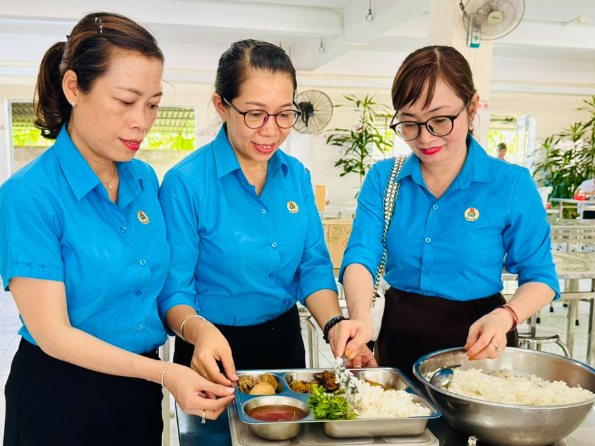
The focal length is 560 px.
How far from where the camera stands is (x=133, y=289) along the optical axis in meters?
1.33

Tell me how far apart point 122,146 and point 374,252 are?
79cm

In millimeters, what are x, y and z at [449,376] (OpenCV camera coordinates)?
(361, 366, 1324)

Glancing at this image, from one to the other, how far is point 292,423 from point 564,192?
969 centimetres

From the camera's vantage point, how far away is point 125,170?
1.44 meters

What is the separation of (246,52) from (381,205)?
60cm

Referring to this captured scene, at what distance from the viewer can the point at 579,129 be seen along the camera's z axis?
1150 cm

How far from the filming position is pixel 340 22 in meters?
7.53

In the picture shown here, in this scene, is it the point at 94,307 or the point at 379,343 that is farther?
the point at 379,343

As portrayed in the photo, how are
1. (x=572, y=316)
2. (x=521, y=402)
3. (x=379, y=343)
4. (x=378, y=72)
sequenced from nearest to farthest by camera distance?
(x=521, y=402)
(x=379, y=343)
(x=572, y=316)
(x=378, y=72)

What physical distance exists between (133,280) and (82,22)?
617 millimetres

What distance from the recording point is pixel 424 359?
1.32 metres

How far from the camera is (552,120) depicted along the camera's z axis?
37.6ft

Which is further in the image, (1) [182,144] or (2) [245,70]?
(1) [182,144]

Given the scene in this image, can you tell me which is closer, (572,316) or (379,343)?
(379,343)

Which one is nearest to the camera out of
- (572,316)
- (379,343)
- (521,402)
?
(521,402)

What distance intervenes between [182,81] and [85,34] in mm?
8668

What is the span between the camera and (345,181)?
36.8ft

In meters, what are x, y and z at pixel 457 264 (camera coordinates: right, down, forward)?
(0.45, 0.12, 1.58)

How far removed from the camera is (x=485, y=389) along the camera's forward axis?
1.24 metres

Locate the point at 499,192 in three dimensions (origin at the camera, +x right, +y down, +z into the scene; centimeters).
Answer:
(57, -9, 158)

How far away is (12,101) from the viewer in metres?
9.63

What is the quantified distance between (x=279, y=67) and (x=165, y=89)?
890 centimetres
